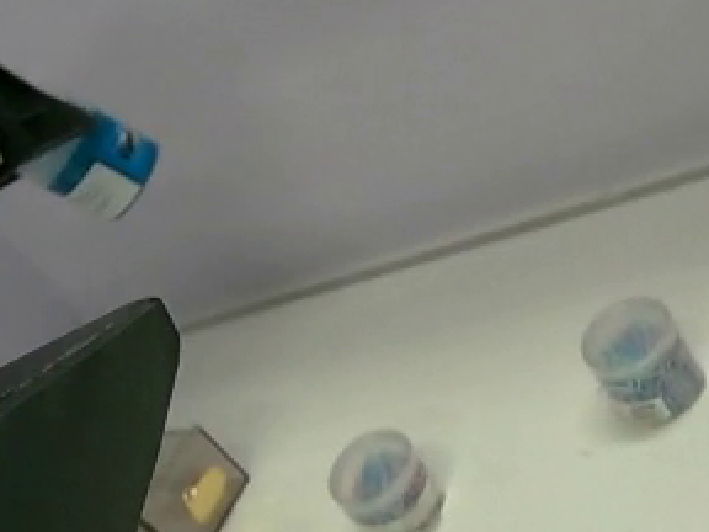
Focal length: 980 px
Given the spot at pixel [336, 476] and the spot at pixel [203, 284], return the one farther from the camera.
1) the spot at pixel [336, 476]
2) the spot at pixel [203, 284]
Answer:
2) the spot at pixel [203, 284]
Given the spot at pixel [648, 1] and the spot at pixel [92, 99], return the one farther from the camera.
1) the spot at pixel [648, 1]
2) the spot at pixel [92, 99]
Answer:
2) the spot at pixel [92, 99]
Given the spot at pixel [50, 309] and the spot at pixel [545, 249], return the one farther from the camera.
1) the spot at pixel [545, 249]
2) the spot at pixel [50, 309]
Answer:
2) the spot at pixel [50, 309]
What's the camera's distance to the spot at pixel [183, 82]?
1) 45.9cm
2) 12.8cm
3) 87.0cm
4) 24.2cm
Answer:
3) 87.0cm
